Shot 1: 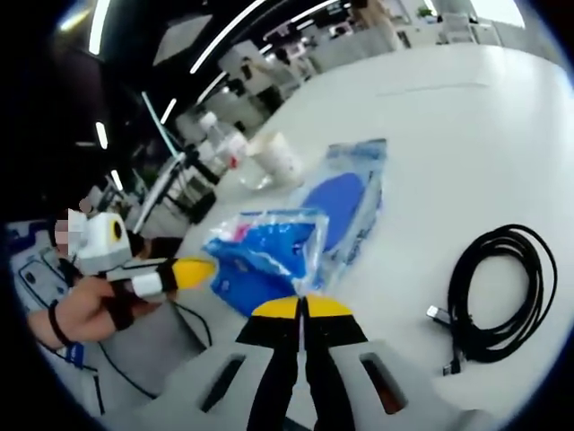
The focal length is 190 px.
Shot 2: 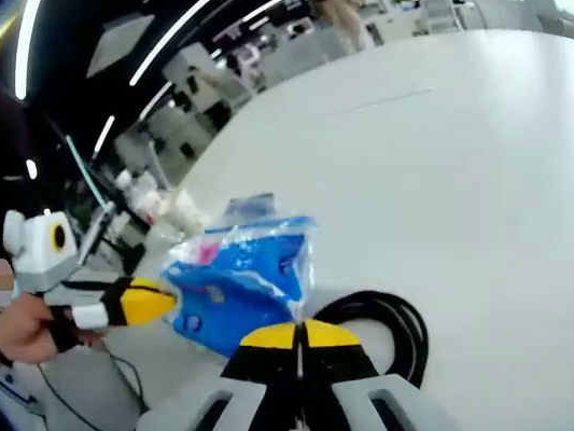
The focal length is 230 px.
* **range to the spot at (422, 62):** 0.401 meters
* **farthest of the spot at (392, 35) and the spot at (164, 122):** the spot at (164, 122)
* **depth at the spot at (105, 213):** 0.470 meters
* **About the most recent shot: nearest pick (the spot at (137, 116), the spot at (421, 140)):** the spot at (421, 140)
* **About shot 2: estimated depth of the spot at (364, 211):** 0.227 meters
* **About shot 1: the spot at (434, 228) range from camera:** 0.142 meters
